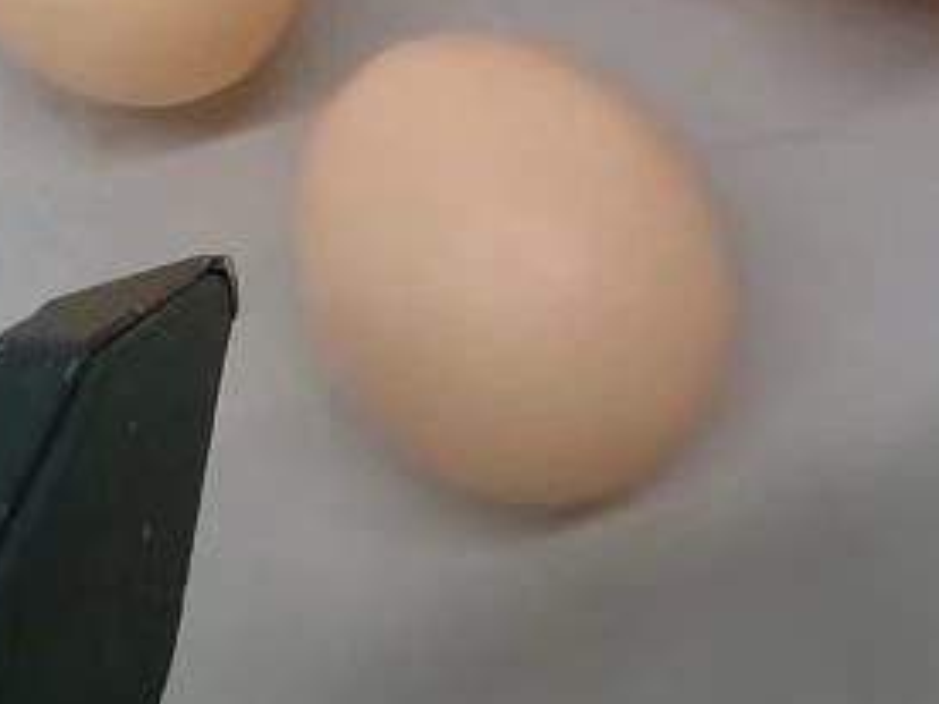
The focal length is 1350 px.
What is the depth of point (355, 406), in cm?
13.6
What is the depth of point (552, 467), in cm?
12.4
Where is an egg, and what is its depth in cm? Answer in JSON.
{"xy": [515, 249], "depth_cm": 12.1}
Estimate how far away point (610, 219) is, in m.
0.124
